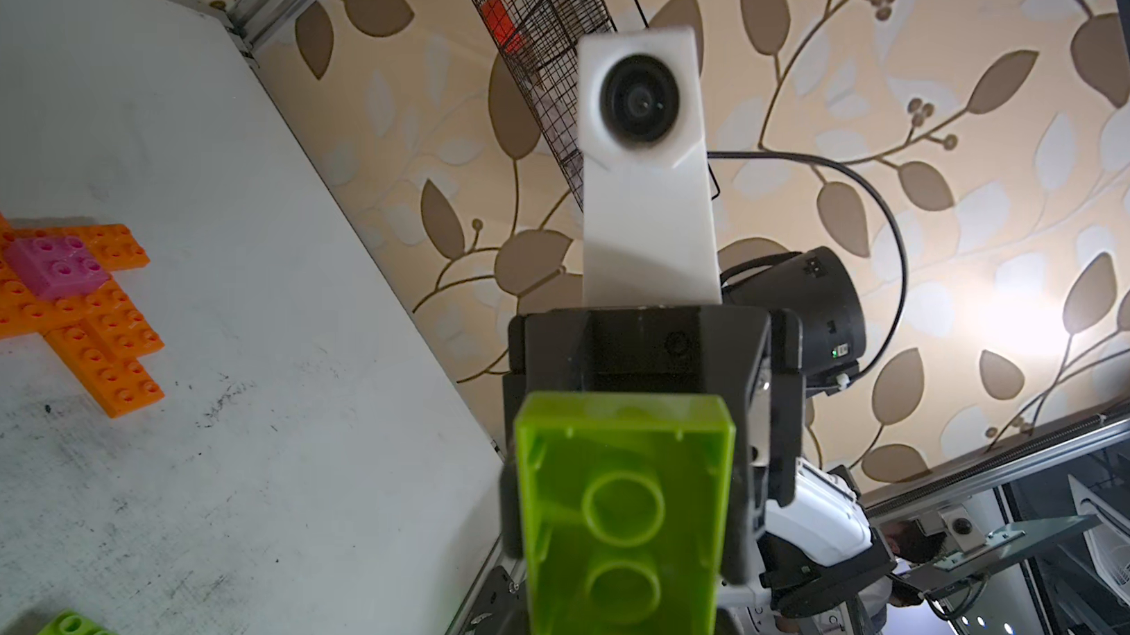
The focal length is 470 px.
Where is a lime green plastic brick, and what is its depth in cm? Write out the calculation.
Pixel: (620, 545)
Endpoints: (528, 563), (717, 567)
Size in pixels = sqrt((717 - 528)**2 + (567 - 563)**2) = 189 px
True size ~ 3.1 cm
Distance = focal length * true size / size in pixels = 470 * 3.1 / 189 = 7.7 cm
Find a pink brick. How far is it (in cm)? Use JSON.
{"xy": [70, 274], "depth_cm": 30.5}
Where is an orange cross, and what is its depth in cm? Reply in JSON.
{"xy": [93, 328], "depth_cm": 32.2}
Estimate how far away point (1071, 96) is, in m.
0.578
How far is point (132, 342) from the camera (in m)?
0.337
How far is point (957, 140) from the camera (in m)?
0.608
